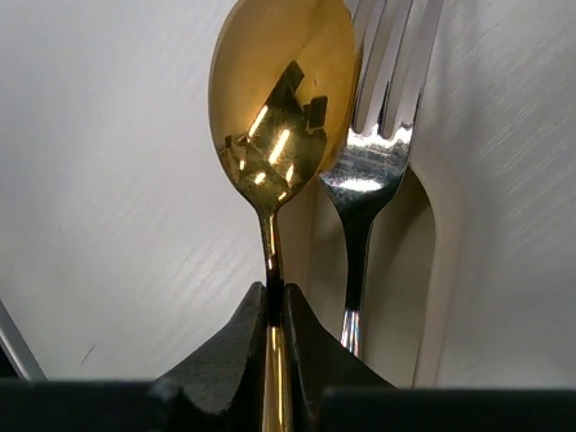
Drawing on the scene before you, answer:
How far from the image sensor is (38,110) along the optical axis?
0.733 ft

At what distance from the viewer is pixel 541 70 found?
0.361 feet

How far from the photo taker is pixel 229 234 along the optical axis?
0.173 m

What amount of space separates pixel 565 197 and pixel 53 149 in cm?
20.1

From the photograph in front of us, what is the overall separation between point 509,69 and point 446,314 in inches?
2.41

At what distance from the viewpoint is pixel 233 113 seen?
0.117 metres

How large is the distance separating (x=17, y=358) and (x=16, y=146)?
5.03 inches

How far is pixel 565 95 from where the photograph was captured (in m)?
0.108

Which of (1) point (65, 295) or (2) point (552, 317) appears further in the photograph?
(1) point (65, 295)

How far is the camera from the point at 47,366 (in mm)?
275

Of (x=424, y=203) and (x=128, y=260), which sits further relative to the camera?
(x=128, y=260)

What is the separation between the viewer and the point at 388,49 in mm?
114

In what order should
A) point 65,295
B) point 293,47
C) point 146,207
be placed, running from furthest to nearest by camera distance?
point 65,295 > point 146,207 > point 293,47

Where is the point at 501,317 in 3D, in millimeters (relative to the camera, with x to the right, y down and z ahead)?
(54, 25, 126)

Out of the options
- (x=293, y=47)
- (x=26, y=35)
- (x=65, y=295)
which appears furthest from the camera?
(x=65, y=295)

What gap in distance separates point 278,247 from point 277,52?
0.047 meters

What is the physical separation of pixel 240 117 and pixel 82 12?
11.5cm

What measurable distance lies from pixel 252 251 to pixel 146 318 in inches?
2.81

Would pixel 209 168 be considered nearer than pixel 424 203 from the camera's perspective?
No

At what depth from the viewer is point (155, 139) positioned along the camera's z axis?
0.184 m

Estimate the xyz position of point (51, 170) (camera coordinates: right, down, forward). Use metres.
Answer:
(-0.107, -0.021, 0.228)

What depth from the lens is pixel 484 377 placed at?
0.132m

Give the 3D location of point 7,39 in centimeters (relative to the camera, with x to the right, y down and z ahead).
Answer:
(-12.6, -7.9, 22.6)
